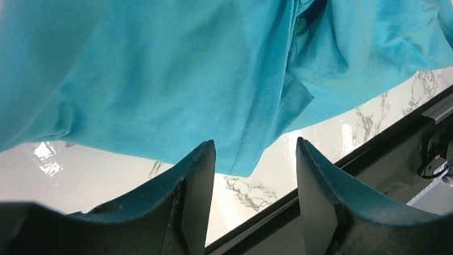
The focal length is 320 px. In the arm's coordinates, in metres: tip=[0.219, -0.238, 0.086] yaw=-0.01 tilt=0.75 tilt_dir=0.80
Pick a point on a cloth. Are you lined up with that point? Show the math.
Cloth: pixel (161, 32)
Spot straight below the gripper: (195, 103)
Error right in the picture ≈ -0.017 m
Error up in the picture ≈ 0.046 m
Picture right, in the arm's axes = (cos(yaw), sin(yaw)) = (cos(-0.01), sin(-0.01)) = (1.000, -0.010)
Picture up, in the arm's axes = (-sin(yaw), cos(yaw)) = (0.010, 1.000)
Move = error right * picture right + error up * picture up = -0.017 * (1.000, -0.010) + 0.046 * (0.010, 1.000) = (-0.017, 0.046) m
Target = tip + move = (0.219, -0.238) + (-0.017, 0.046) = (0.202, -0.192) m
Distance to move = sqrt((-0.017)^2 + 0.046^2) = 0.049 m
Lined up (within 0.02 m)? 0.049 >= 0.02, so no
